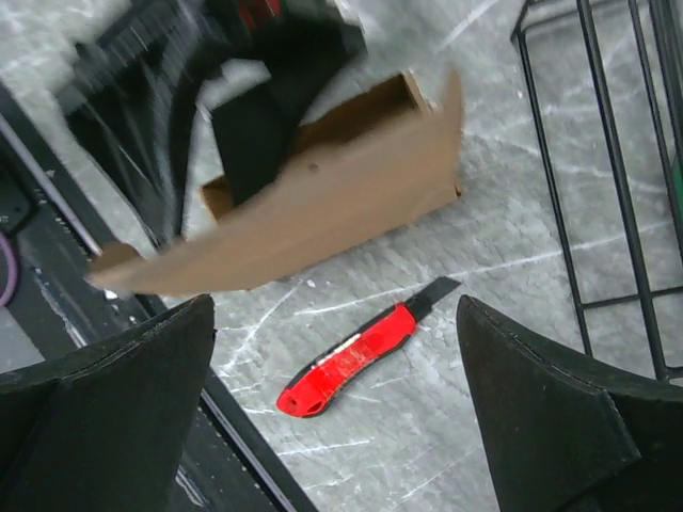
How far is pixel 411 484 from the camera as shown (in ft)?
1.225

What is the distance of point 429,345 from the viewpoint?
355mm

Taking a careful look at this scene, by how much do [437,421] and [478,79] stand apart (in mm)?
284

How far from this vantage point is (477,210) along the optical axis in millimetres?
334

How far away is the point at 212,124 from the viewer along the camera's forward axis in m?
0.242

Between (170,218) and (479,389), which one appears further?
(170,218)

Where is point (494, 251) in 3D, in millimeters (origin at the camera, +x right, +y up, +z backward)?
(116, 2, -335)

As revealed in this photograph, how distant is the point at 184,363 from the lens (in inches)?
4.75

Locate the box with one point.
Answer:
[319,202]

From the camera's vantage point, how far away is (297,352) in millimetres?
383

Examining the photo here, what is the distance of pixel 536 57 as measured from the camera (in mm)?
312

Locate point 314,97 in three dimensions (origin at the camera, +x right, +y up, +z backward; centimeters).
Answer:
(-1.8, 7.9, -21.2)

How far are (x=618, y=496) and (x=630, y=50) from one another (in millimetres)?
339

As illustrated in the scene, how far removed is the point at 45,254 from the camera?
0.429 m

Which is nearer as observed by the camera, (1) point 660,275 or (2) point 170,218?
(2) point 170,218

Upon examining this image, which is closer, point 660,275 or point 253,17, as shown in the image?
point 253,17

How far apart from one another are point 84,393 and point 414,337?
0.994ft

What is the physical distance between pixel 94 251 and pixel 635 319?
490mm
